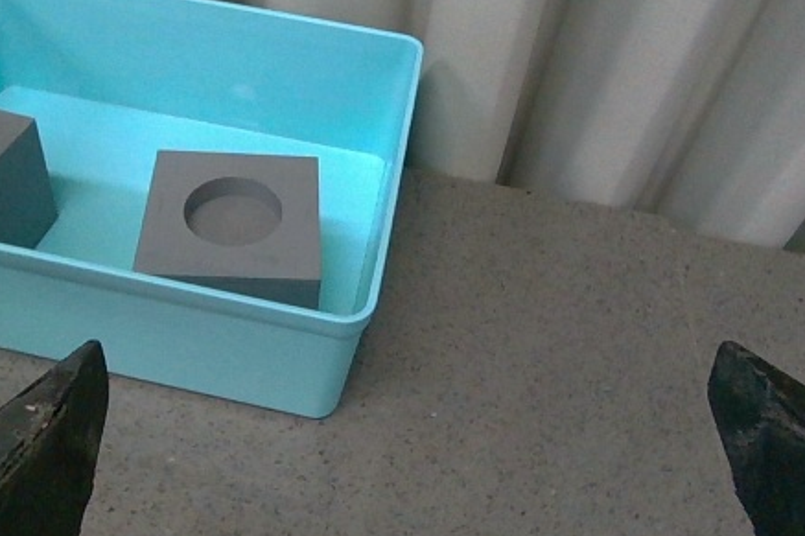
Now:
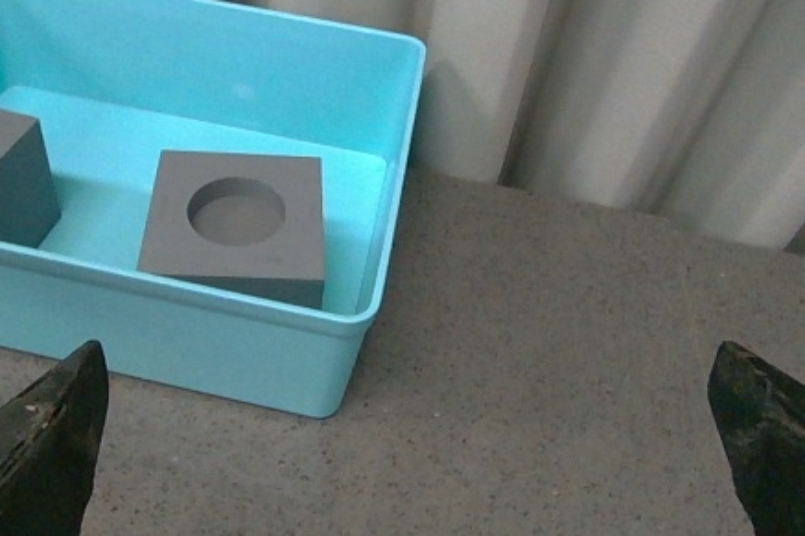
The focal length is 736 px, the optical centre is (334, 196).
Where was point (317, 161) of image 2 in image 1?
[314, 160]
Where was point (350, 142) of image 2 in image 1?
[348, 142]
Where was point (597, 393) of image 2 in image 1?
[595, 392]
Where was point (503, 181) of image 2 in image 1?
[501, 180]
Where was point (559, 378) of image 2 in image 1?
[556, 377]
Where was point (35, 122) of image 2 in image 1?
[32, 122]
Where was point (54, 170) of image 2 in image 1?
[50, 170]
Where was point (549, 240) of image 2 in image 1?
[547, 239]
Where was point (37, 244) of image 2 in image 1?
[34, 244]
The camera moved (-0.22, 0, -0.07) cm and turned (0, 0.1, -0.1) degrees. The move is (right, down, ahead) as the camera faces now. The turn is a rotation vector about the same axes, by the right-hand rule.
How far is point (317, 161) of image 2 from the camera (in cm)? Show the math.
Same point in image 1: (314, 160)
Lens distortion: small
Corrected for the turn = (314, 160) rotated by (0, -0.1, 0.1) degrees = (313, 160)
Shift in x = 313 − 317 = -4 px, too small to triangulate
Estimated depth ≈ 41.0 cm
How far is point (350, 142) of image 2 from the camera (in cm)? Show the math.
Same point in image 1: (348, 142)
Lens distortion: small
Corrected for the turn = (348, 142) rotated by (0, -0.1, 0.1) degrees = (347, 142)
Shift in x = 347 − 350 = -3 px, too small to triangulate
Estimated depth ≈ 54.1 cm
